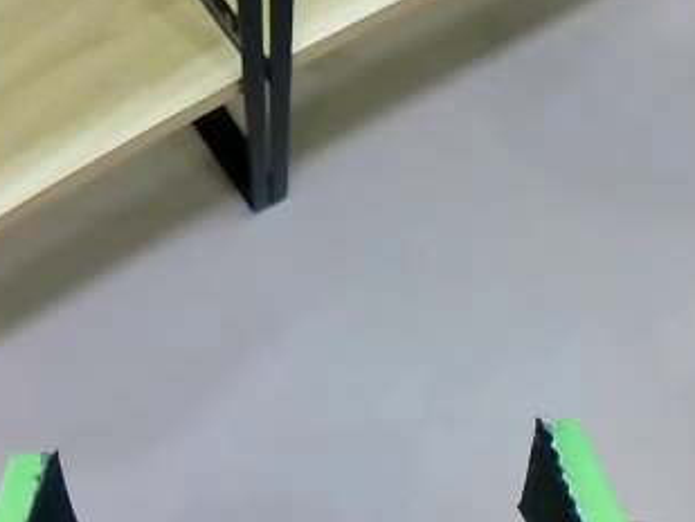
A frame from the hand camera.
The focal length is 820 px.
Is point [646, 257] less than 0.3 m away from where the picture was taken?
No.
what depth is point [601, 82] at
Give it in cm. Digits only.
55
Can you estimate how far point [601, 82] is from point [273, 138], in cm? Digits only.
27
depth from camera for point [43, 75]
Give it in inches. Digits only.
13
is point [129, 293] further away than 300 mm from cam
Yes.
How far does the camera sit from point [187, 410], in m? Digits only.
0.46
